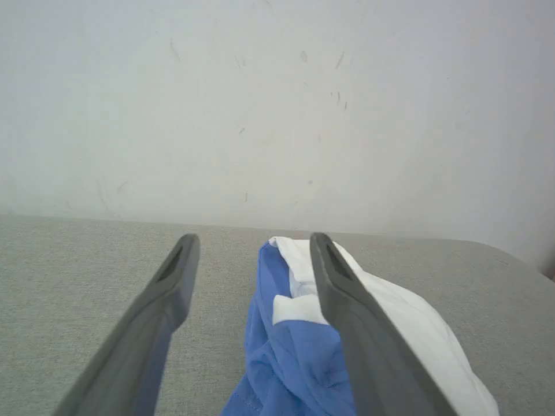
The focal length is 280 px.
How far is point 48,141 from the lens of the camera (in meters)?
0.446

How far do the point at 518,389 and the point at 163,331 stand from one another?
0.349 m

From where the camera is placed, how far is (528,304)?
15.66 inches

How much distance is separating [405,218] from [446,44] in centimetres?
35.9

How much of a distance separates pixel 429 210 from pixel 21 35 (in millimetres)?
829

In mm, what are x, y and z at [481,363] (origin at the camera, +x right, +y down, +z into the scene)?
(206, 156, 277)

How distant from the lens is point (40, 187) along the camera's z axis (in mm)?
476

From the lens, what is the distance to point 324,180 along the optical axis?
23.19 inches

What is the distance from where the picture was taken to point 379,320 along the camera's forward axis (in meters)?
0.071

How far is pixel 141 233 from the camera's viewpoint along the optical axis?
37.2 centimetres

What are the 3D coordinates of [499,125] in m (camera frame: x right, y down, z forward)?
(0.476, -0.178, 0.617)

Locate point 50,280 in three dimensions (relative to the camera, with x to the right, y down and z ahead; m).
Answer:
(-0.222, 0.071, 0.259)

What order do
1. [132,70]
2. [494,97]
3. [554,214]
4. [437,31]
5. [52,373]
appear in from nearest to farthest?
[52,373] < [132,70] < [437,31] < [494,97] < [554,214]

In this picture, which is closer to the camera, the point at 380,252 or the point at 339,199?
the point at 380,252

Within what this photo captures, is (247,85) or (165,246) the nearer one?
(165,246)

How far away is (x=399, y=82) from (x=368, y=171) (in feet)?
0.570

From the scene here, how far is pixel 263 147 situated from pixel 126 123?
0.772 ft

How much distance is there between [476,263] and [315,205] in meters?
0.306

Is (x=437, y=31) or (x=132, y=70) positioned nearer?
(x=132, y=70)

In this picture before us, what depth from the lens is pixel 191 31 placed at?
0.421m

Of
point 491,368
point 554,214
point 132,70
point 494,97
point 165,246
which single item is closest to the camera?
point 491,368

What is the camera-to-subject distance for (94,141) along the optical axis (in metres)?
0.462

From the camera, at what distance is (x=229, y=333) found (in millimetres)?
246
